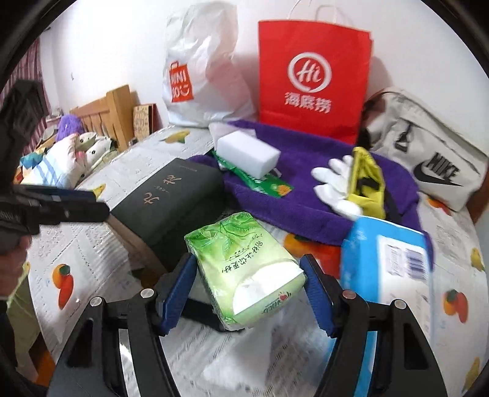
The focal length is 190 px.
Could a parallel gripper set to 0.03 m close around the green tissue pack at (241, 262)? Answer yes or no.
No
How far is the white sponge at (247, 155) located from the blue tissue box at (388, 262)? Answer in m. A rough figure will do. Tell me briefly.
Straight line: 0.21 m.
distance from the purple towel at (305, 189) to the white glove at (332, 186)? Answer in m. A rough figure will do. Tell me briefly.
My estimate is 0.04 m.
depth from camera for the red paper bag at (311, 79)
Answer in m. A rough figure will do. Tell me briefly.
It's 0.29 m away.
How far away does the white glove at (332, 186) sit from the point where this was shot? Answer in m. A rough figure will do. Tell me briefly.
That's 0.24 m.
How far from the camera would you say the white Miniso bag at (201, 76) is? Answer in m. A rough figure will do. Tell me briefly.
Roughly 0.31 m from the viewpoint.
